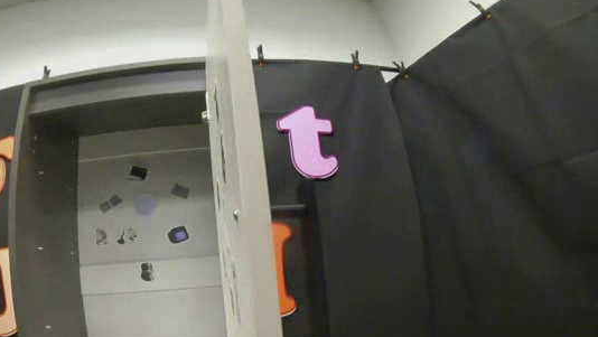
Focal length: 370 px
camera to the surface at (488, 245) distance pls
966 millimetres
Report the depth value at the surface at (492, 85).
1043 millimetres
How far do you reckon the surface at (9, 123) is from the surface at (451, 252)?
1580 millimetres
